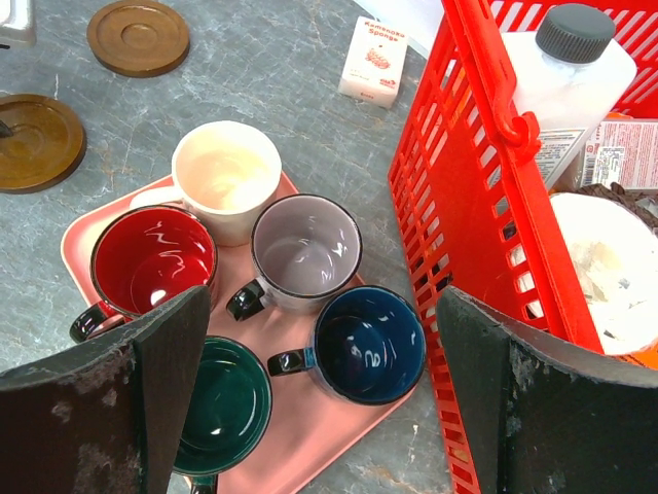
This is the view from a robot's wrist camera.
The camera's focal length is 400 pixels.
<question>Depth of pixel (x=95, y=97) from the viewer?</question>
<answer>43.2 centimeters</answer>
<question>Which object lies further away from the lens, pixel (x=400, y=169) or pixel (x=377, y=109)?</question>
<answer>pixel (x=377, y=109)</answer>
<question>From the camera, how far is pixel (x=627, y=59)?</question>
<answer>21.8 centimeters</answer>
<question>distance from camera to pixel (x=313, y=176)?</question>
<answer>44.5 centimeters</answer>
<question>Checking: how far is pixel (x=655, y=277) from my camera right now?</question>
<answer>22.9 centimeters</answer>
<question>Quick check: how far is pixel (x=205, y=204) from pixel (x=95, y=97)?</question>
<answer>19.9 centimeters</answer>
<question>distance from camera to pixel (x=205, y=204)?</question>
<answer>36.4 centimeters</answer>
